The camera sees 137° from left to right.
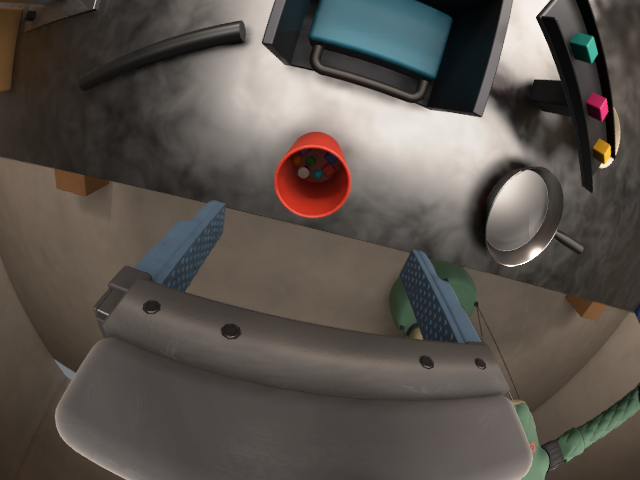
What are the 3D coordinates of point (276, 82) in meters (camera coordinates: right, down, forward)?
(-0.055, -0.199, 0.294)

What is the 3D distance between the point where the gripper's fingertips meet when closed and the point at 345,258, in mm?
1293

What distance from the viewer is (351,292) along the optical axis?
1.551 metres

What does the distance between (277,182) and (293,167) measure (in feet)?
0.357

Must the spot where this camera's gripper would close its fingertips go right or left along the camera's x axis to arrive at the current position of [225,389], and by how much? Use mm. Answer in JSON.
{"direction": "left", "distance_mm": 17}

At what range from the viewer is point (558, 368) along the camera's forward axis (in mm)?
2307

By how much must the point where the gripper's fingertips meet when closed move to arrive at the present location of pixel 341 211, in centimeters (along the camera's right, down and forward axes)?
(3.2, -4.1, 22.7)

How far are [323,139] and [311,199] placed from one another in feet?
0.221

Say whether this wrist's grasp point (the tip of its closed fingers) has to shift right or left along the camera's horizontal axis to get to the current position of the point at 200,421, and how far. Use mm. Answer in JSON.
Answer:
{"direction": "left", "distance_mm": 20}

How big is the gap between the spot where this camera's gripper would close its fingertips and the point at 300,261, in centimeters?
130.5

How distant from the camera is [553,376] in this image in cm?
241.2

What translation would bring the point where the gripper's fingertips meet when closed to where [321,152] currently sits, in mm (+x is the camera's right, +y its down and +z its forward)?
(3, -113, 178)

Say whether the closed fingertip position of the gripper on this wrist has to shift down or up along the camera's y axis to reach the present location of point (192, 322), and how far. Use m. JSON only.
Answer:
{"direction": "down", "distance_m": 0.018}

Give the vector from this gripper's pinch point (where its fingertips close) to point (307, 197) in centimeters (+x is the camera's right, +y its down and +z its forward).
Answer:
(-1.3, -4.8, 14.3)

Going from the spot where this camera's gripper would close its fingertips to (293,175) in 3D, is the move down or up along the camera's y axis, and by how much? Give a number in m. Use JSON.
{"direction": "up", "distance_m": 0.081}

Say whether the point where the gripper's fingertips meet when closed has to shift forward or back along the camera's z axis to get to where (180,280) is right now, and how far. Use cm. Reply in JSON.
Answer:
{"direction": "back", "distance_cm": 5.9}

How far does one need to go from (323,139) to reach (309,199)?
6.8 cm

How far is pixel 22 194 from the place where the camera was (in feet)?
3.966

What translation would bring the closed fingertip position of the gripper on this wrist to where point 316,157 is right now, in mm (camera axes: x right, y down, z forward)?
(-4, -107, 181)

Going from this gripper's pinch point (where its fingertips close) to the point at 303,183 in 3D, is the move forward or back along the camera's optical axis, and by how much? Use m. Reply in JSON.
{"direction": "forward", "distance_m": 0.180}
